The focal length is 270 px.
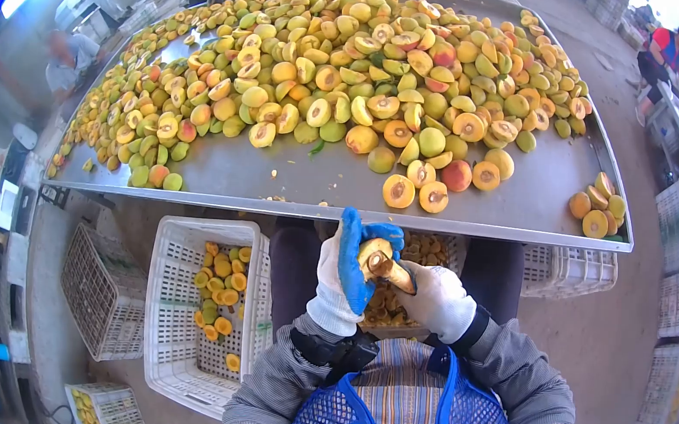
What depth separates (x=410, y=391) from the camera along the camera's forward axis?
0.253 metres

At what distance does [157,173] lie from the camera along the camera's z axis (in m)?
0.540

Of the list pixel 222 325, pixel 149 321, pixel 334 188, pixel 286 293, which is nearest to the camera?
pixel 286 293

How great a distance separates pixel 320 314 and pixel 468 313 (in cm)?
17.9

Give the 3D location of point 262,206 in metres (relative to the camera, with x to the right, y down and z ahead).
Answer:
(-0.140, -0.010, 0.470)

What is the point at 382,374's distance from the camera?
0.305 meters

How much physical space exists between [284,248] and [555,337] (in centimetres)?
103.2

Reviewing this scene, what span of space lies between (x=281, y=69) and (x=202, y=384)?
922 millimetres

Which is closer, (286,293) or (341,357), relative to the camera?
(341,357)

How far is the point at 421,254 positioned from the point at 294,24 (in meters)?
0.712

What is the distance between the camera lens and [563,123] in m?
0.497

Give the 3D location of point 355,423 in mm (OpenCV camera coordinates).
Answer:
(13, 200, 195)

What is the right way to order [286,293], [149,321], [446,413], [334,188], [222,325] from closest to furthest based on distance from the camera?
1. [446,413]
2. [286,293]
3. [334,188]
4. [149,321]
5. [222,325]

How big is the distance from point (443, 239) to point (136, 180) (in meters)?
0.837

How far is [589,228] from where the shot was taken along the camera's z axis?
0.393 meters

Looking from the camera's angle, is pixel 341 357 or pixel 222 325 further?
pixel 222 325

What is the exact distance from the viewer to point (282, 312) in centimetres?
45.3

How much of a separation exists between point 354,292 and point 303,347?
0.089 m

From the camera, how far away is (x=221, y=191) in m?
0.536

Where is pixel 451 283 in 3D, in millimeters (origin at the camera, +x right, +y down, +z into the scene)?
(146, 92, 317)

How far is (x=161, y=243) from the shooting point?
26.39 inches

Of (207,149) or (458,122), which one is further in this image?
(207,149)

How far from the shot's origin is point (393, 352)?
37.7 centimetres
